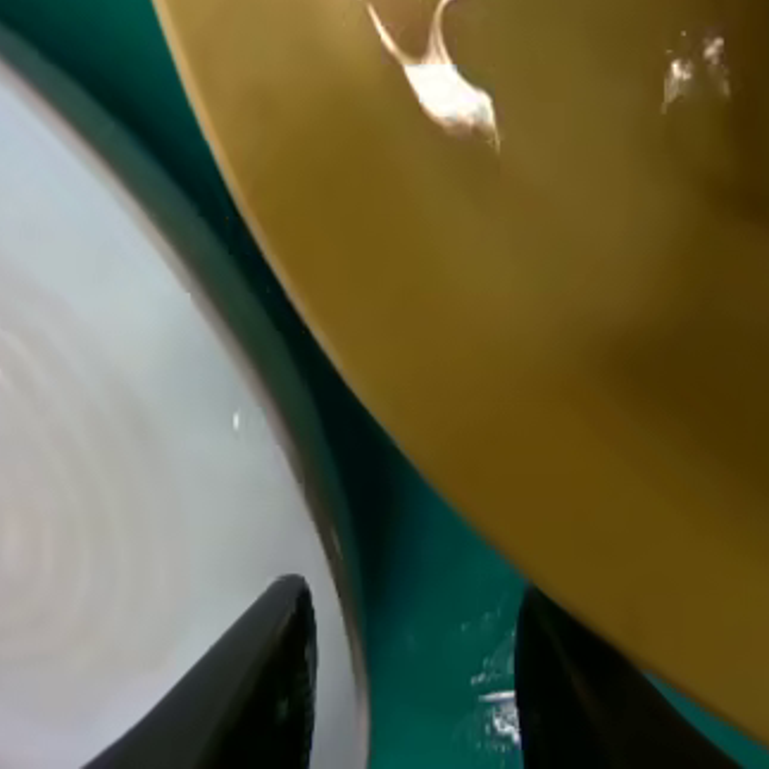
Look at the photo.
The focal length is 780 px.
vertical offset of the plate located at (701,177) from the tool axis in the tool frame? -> 53 millimeters up in the wrist view.
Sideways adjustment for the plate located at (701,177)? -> About 30 millimeters right.
